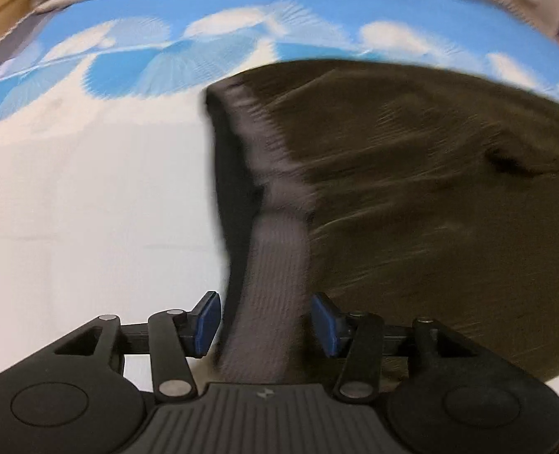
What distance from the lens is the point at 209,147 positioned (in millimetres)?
295

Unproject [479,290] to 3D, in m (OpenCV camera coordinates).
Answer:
(0.168, 0.053, 0.215)

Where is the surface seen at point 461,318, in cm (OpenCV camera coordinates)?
(14.2, 7.1, 20.3)

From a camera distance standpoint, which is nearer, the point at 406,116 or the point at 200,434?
the point at 200,434

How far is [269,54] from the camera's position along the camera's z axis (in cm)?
38.9

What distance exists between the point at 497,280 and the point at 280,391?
0.251 m

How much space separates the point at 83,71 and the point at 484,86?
0.652 metres

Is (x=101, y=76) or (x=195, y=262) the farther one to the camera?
(x=101, y=76)

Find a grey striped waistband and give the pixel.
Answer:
[275, 246]

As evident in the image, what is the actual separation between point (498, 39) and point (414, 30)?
1.158 feet

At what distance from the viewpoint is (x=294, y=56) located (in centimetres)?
39.0

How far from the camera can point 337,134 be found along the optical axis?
25.9 cm

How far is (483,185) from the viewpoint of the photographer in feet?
0.862

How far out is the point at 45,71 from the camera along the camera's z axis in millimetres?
377

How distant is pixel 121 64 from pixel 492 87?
23.75 inches

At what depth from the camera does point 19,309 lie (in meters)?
0.196

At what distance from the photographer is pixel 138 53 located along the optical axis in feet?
1.269

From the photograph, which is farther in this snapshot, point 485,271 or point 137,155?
point 137,155
